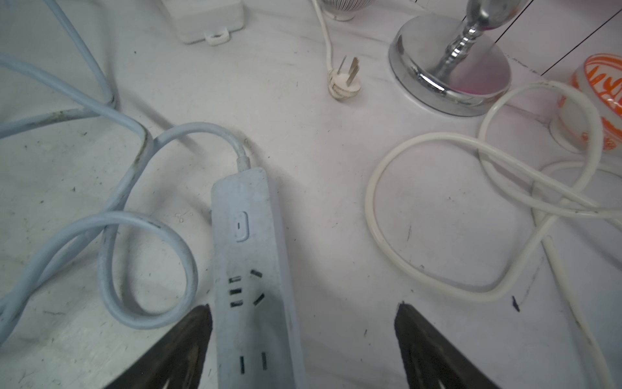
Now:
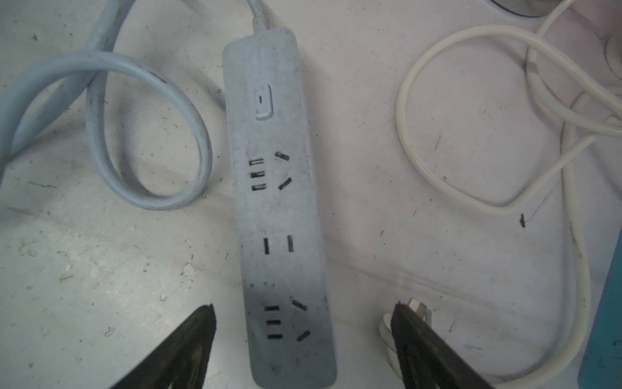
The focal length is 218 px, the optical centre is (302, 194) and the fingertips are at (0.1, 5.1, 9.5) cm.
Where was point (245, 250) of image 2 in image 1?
[222, 370]
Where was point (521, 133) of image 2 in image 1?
[490, 214]
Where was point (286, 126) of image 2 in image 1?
[259, 246]
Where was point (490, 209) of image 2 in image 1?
[477, 296]
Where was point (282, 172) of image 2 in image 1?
[256, 288]
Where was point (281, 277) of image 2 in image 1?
out of view
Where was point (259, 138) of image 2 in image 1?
[238, 258]
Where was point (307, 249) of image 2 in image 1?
[279, 366]
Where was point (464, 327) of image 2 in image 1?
out of view
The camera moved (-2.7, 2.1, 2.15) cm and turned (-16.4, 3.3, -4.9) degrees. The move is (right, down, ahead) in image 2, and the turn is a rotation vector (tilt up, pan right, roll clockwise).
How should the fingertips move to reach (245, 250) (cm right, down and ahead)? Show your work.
In image 1: (222, 370)
Lens distortion: small
Corrected for the turn = (222, 370) rotated by (16.4, -3.3, 4.9) degrees = (211, 280)
Disparity in x = 211 - 245 = -34 px
Pixels from centre = 211 - 302 = -91 px
Depth = (focal length * move right - pixels from centre * move ahead) / disparity = (218 * (-2.7) - (-91) * 2.15) / (-34) = (-588.6 - (-195.65)) / (-34) = -392.95 / (-34) = 11.6 cm
Right of the camera ~ -3.0 cm
Down from the camera ~ 2.8 cm
Offset = (right, down, depth) - fingertips = (-3.0, 2.8, 11.6) - (0.1, 5.1, 9.5) = (-3.1, -2.3, 2.1) cm
Would closing now pinch that exact spot? no
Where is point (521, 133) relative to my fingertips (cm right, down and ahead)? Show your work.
In image 1: (490, 214)
Lens distortion: small
Corrected for the turn = (490, 214) rotated by (16.4, -3.3, 4.9) degrees = (470, 167)
Disparity in x = 470 - 521 = -51 px
Pixels from centre = 470 - 302 = 168 px
Depth = (focal length * move right - pixels from centre * move ahead) / disparity = (218 * (-2.7) - 168 * 2.15) / (-51) = (-588.6 - 361.2) / (-51) = -949.8 / (-51) = 18.6 cm
Right of the camera ~ 18.8 cm
Down from the camera ~ -4.9 cm
Offset = (right, down, depth) - fingertips = (18.8, -4.9, 18.6) - (0.1, 5.1, 9.5) = (18.7, -10.0, 9.1) cm
Would closing now pinch that exact spot? no
